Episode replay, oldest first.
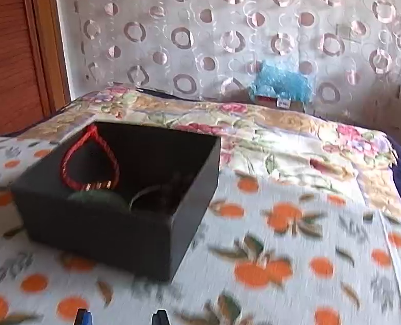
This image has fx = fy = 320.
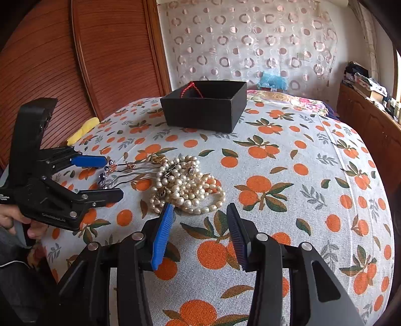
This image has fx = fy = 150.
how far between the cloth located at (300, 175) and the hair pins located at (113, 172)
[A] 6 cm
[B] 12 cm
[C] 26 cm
C

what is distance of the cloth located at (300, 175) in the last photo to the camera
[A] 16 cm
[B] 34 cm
A

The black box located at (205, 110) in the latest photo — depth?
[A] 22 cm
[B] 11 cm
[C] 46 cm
A

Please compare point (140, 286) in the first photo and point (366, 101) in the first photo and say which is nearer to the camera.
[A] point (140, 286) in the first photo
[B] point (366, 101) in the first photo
A

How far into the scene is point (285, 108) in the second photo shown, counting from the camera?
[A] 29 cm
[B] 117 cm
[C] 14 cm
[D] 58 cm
A

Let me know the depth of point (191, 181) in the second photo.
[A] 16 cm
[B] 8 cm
A

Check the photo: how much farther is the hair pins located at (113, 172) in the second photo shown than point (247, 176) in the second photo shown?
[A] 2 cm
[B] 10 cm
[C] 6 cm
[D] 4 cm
D

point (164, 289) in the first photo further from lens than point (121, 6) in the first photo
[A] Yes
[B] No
B

